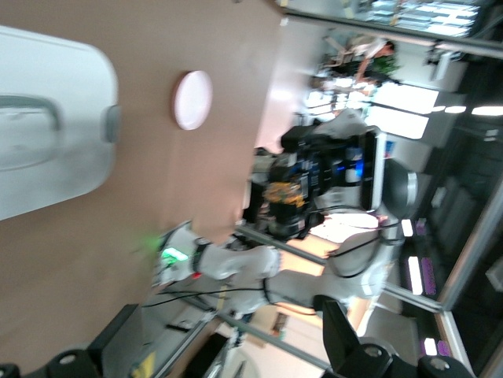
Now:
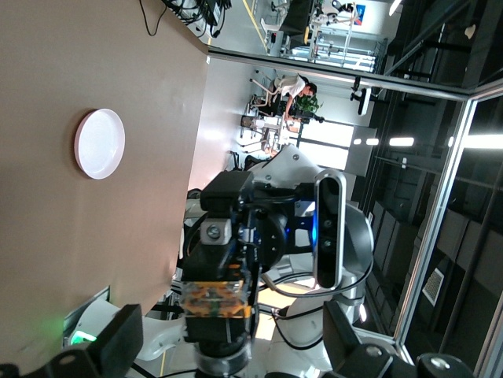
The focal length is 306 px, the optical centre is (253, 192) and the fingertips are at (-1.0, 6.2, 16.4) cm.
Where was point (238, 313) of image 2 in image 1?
[293, 202]
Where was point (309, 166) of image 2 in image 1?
[360, 123]
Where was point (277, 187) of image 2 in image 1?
[335, 138]
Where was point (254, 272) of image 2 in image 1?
[310, 191]
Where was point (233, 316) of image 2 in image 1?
[290, 203]
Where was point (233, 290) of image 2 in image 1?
[291, 189]
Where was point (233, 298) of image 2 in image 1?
[290, 194]
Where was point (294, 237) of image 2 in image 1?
[344, 175]
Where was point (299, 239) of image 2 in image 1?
[348, 176]
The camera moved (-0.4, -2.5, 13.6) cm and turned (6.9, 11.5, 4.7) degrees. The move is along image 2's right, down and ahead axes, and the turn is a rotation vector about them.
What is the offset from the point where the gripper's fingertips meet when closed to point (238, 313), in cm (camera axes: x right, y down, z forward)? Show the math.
Same point in image 1: (293, 202)
Lens distortion: small
With the camera's turn undone = (293, 202) rotated by (-6.9, -11.5, -4.7) degrees = (234, 238)
Shift in y = 238 - 313 = -75 px
Pixels from centre = 238 - 192 = 46 px
Depth = (focal length * move down - pixels from centre * move ahead) / shift = (306 * (-2.5) - 46 * 13.6) / (-75) = (-765 - 625.6) / (-75) = -1390.6 / (-75) = 18.5 cm
Right of the camera = (x - centre x) * depth / focal length = (238 - 253) * 18.5 / 306 = -0.9 cm
Down from the camera = (y - centre y) * depth / focal length = (313 - 192) * 18.5 / 306 = 7.3 cm
From the fingertips = (right, down, depth) - fingertips = (-0.9, 7.3, 18.5) - (-1.0, 6.2, 16.4) = (0.1, 1.1, 2.1) cm
Between the fingers? no
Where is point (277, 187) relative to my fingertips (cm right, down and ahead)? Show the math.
Same point in image 1: (335, 138)
Lens distortion: small, but the shift is too small to rely on once the turn is undone
Depth by eye ~ 32.9 cm
Right of the camera = (x - centre x) * depth / focal length = (277 - 253) * 32.9 / 306 = 2.6 cm
Down from the camera = (y - centre y) * depth / focal length = (187 - 192) * 32.9 / 306 = -0.5 cm
From the fingertips = (right, down, depth) - fingertips = (2.6, -0.5, 32.9) - (-1.0, 6.2, 16.4) = (3.6, -6.7, 16.5) cm
Between the fingers? no
